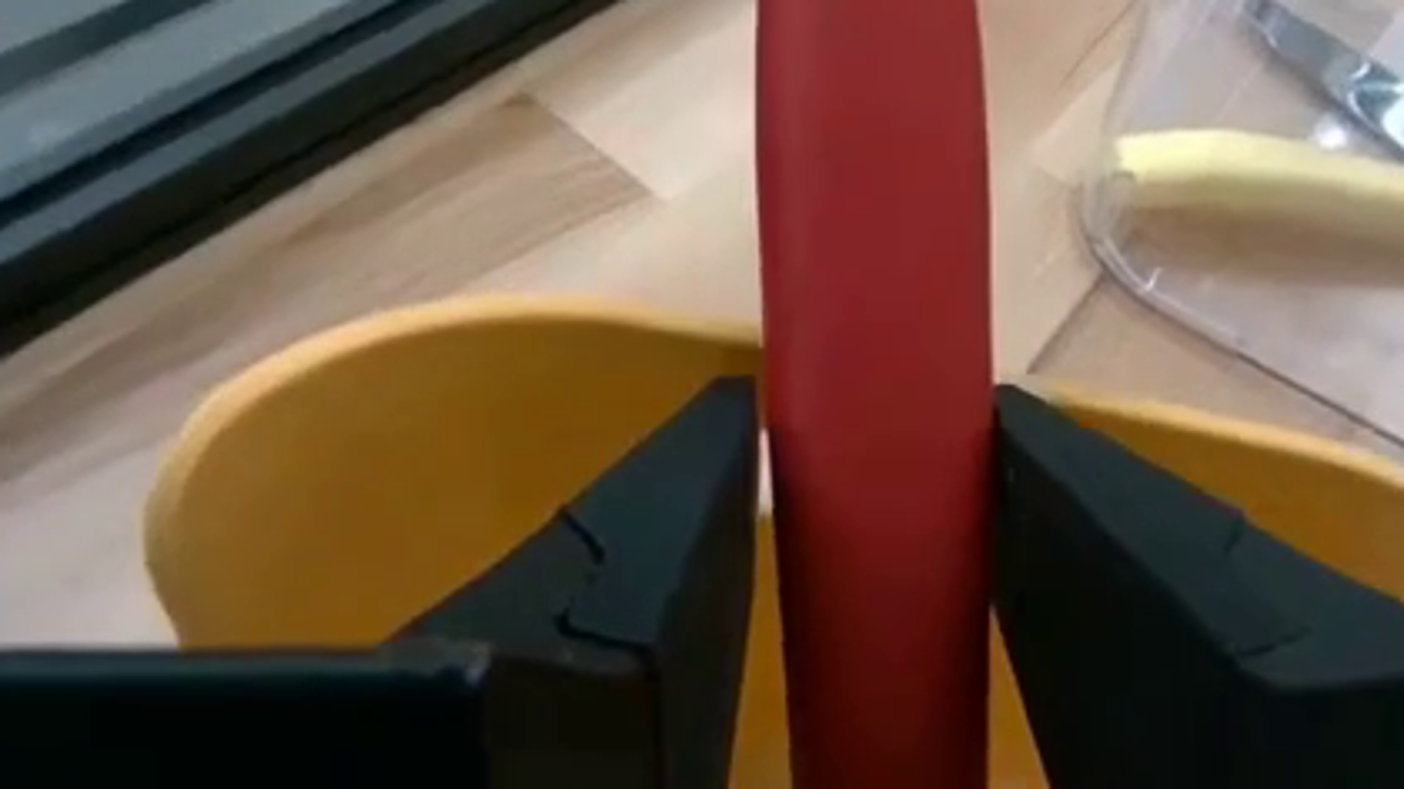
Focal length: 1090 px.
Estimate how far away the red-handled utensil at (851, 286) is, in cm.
9.1
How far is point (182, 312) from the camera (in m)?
0.196
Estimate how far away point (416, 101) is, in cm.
23.1
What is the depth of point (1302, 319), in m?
0.225
